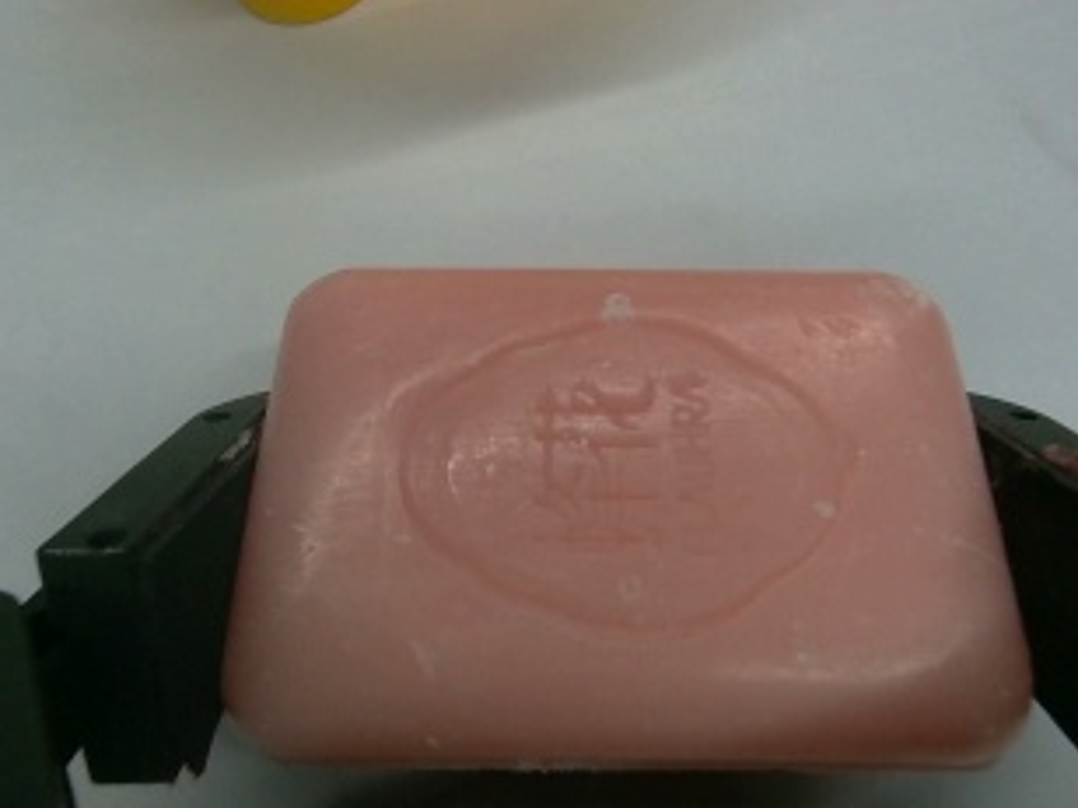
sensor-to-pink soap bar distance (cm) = 7.0
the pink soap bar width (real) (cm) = 4.8
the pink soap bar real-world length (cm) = 7.2
